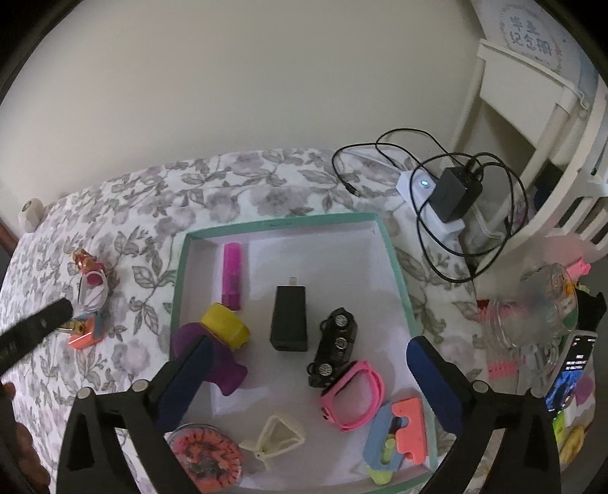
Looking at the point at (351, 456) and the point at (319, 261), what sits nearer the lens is the point at (351, 456).
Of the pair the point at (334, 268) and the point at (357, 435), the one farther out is the point at (334, 268).
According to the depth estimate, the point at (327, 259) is 26 cm from the camera.
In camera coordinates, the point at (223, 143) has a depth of 38 cm.
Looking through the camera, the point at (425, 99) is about 30 cm away.
